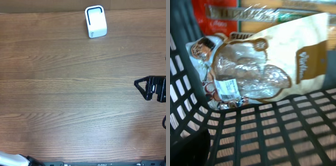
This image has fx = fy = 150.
how much to move the arm left or right and up or down so it lines up with the red packet at pixel column 214, row 10
(Unit: centimetres) Use signs: + is left and up.
Answer:
8, 7
Give the straight-line distance between the small white barcode label at pixel column 227, row 87 and the tool tip. (Unit: centimetres)
Answer:
19
Give the along-axis distance from the fingertip plane to the pale bag at pixel column 277, row 60. (Unit: centimetres)
Answer:
17
How much farther forward along the gripper's axis is the red packet at pixel column 214, row 10 than the fingertips (centimetres)?
Answer:
17
